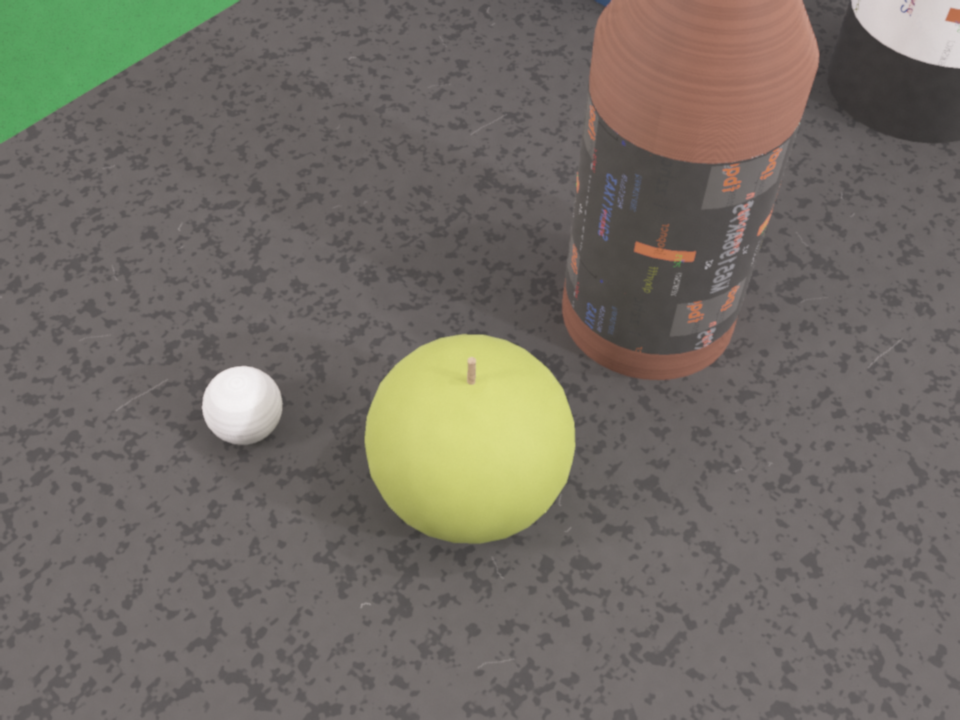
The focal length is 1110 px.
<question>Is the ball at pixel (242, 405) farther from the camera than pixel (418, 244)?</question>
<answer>No.</answer>
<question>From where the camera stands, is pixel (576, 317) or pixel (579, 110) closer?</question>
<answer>Pixel (576, 317) is the nearer one.</answer>
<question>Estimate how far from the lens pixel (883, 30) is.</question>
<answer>I'd say 45 centimetres.</answer>
